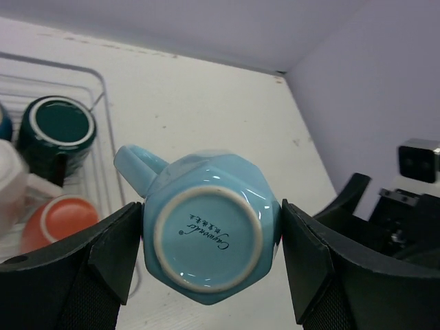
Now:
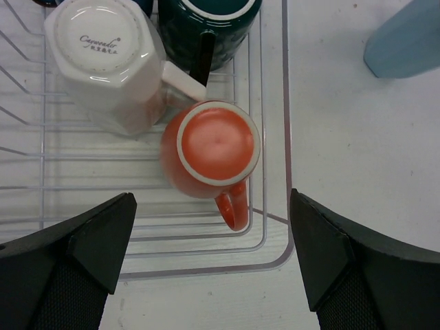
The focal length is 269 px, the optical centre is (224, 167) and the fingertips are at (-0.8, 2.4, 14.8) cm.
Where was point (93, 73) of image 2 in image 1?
out of view
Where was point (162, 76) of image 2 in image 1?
[27, 183]
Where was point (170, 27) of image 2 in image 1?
[30, 150]
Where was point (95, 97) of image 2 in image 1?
out of view
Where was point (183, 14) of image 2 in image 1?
[40, 143]
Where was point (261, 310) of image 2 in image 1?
out of view
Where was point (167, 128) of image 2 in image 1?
[28, 223]
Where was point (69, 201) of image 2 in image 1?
out of view
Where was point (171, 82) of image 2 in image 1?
[34, 186]
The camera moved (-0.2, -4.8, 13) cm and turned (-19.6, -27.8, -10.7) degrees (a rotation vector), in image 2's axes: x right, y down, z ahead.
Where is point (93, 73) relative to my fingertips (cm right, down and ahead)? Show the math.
In image 1: out of view, so can't triangulate
Depth ≈ 15.4 cm
Right of the camera = (x − centre x) × depth / focal length = (93 − 224) × 15.4 / 269 = -7.5 cm
Down from the camera = (y − centre y) × depth / focal length = (73 − 167) × 15.4 / 269 = -5.4 cm
From the fingertips = (right, down, depth) − fingertips = (-7.5, -5.4, 15.4) − (-0.8, 2.4, 14.8) = (-6.7, -7.8, 0.6) cm
Would closing now pinch that exact spot? no
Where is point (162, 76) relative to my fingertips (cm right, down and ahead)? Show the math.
In image 1: (27, 183)
Lens distortion: small, but the shift is too small to rely on once the turn is undone
Depth ≈ 19.0 cm
Right of the camera = (x − centre x) × depth / focal length = (162 − 224) × 19.0 / 269 = -4.4 cm
Down from the camera = (y − centre y) × depth / focal length = (76 − 167) × 19.0 / 269 = -6.4 cm
From the fingertips = (right, down, depth) − fingertips = (-4.4, -6.4, 19.0) − (-0.8, 2.4, 14.8) = (-3.6, -8.8, 4.2) cm
Would closing now pinch that exact spot? no
